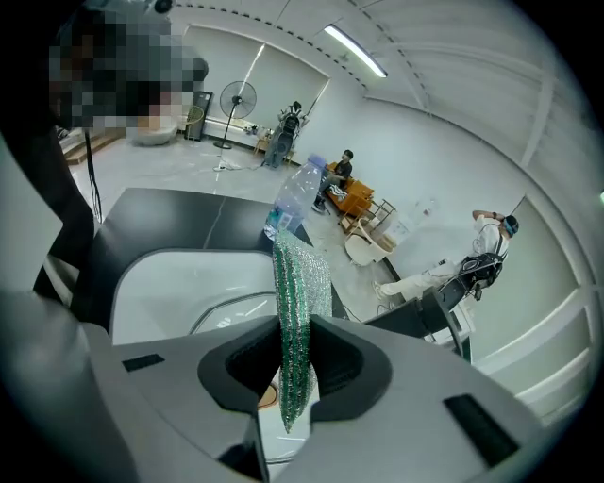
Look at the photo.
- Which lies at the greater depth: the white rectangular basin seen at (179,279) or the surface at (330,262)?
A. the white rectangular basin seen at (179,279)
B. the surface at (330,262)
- B.
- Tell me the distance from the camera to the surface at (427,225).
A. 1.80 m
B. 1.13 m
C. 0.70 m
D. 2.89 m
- A.
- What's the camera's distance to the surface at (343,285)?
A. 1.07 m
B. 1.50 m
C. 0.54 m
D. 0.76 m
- B.
